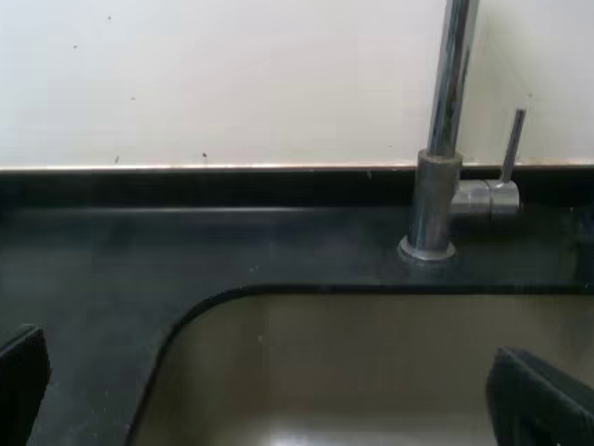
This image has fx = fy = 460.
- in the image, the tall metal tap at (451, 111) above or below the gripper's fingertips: Above
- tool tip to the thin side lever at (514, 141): 14.7 in
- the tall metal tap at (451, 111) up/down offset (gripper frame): Down 1.3 in
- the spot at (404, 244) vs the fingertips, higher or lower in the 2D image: Higher
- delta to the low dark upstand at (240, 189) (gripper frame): Left 1.4 in, down 5.8 in and forward 14.6 in
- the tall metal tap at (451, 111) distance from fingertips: 12.6 in
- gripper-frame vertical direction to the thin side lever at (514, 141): Down
